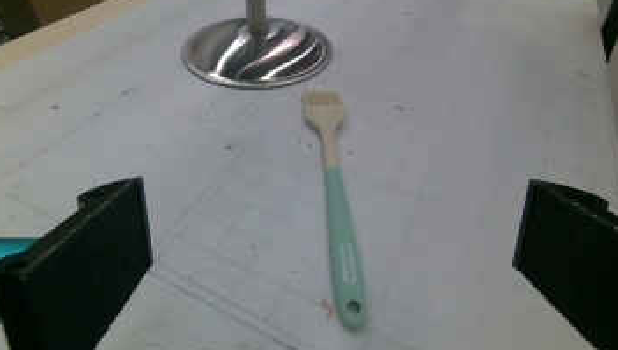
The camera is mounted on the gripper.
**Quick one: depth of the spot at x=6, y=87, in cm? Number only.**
31.8

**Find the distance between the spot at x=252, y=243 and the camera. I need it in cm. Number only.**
21.9

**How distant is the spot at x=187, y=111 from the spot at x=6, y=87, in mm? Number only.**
167

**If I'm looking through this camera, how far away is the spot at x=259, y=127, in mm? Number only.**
295

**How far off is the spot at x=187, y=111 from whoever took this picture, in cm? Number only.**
30.5

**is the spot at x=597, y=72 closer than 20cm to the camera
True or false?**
False

